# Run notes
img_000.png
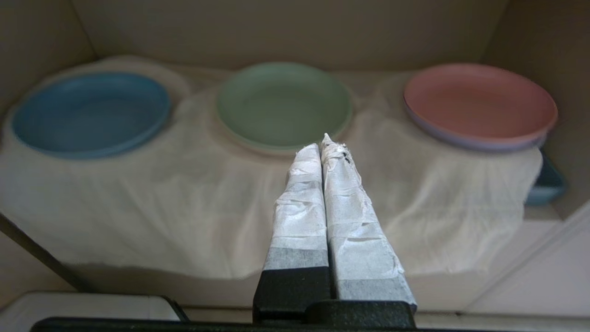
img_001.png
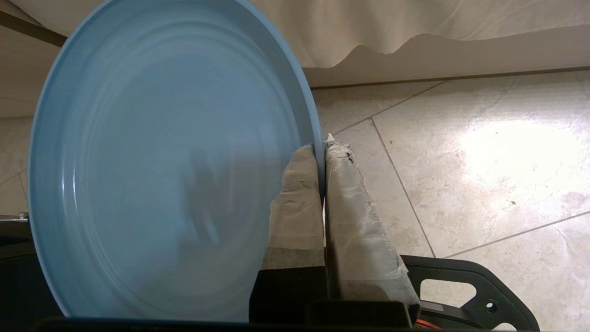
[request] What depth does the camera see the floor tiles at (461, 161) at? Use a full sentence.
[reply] The camera's distance to the floor tiles at (461, 161) comes out to 59.5 cm.
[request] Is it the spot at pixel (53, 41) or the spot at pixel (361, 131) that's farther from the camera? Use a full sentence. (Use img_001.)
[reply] Between the spot at pixel (53, 41) and the spot at pixel (361, 131), the one lying at greater depth is the spot at pixel (361, 131).
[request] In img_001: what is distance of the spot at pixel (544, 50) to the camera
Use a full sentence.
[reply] The spot at pixel (544, 50) sits 43.1 cm from the camera.
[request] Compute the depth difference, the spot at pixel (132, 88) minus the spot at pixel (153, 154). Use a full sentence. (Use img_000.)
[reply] Measured from the camera, the spot at pixel (132, 88) sits behind the spot at pixel (153, 154) by 8.3 cm.
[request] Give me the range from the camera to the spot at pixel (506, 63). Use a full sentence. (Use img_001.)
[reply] The distance between the lens and the spot at pixel (506, 63) is 48.6 cm.
